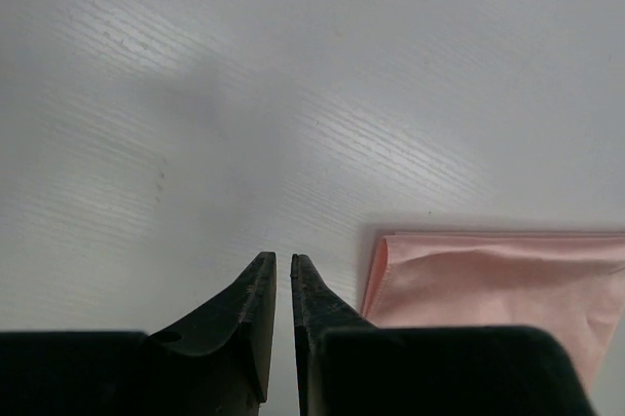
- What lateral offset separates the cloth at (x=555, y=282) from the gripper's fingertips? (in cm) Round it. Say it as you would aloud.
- twenty-two centimetres right
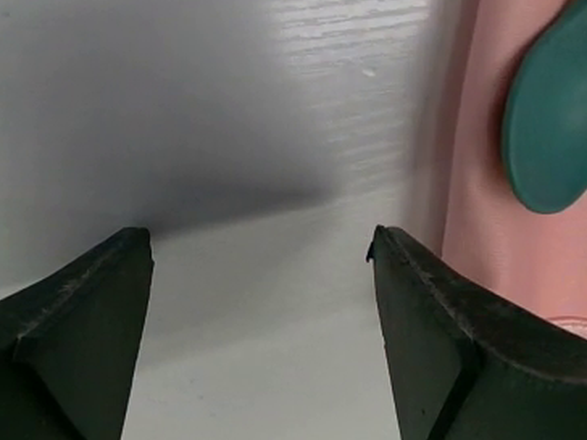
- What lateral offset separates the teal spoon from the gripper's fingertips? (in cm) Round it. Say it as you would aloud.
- seven centimetres right
